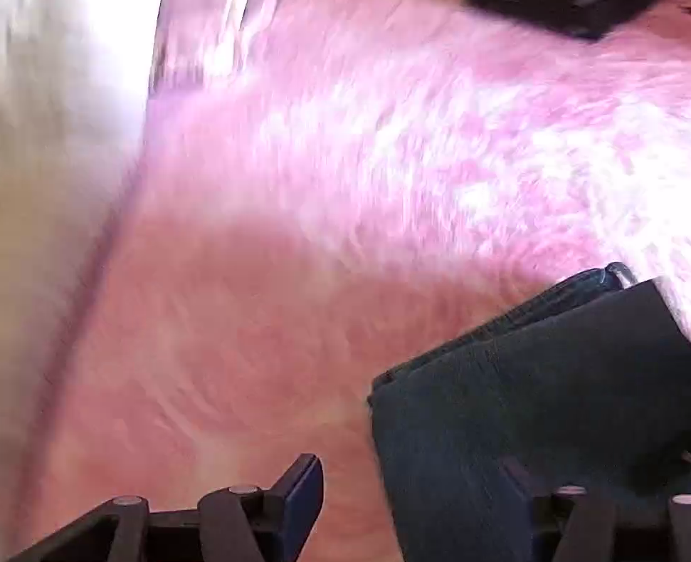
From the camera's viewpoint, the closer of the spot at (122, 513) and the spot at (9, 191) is the spot at (122, 513).
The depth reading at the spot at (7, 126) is 60.1 centimetres.
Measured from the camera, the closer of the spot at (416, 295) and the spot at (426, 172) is the spot at (416, 295).
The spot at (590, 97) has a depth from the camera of 53.9 centimetres.
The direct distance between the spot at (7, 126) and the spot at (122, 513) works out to 71.7 centimetres.
